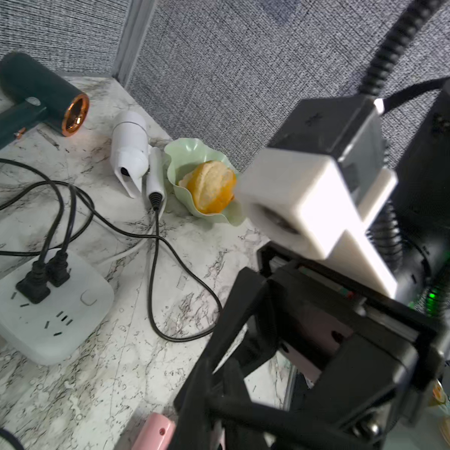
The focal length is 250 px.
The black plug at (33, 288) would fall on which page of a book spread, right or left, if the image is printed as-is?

left

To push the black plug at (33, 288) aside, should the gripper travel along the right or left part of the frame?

left

